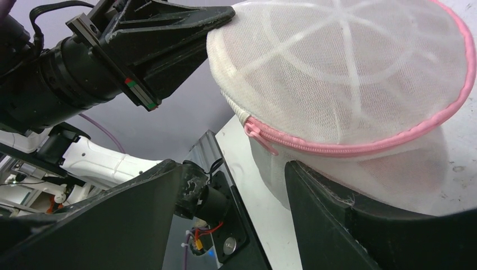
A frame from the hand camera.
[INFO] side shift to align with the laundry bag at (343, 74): 0.06 m to the right
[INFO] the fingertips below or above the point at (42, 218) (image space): above
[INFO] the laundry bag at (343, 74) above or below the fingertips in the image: above
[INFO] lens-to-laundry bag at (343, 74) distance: 0.13 m
